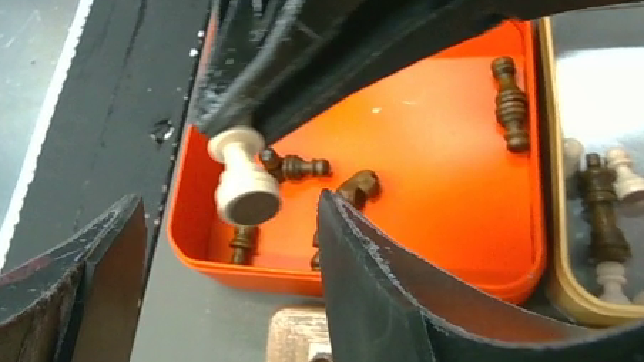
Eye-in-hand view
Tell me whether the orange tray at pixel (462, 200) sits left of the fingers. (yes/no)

no

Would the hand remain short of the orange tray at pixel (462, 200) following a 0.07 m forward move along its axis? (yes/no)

yes

